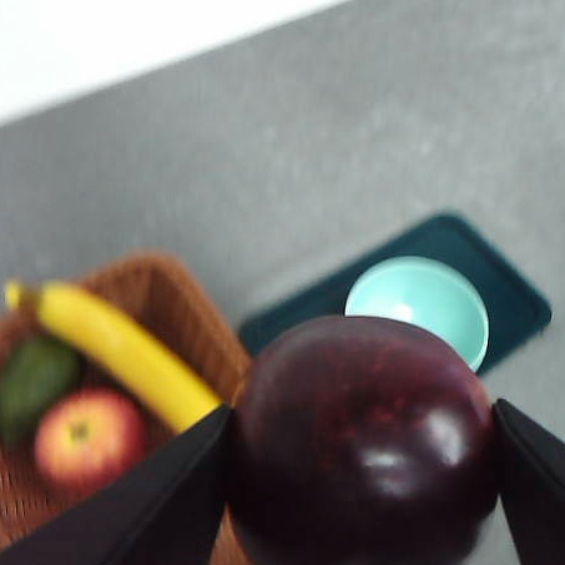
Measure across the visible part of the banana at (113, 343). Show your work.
Actual span ≈ 4.5 cm
Endpoints: (97, 364), (133, 318)
Apparent span = sqrt((133 - 97)^2 + (364 - 318)^2) = 58 px
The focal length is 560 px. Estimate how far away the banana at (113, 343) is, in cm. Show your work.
Depth = focal length * actual span / apparent span = 560 * 4.5 / 58 = 43.4 cm
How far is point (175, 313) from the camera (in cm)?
46.8
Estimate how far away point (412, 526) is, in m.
0.099
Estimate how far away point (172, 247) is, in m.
0.544
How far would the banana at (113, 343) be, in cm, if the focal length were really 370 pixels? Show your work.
Depth = focal length * actual span / apparent span = 370 * 4.5 / 58 = 28.7 cm
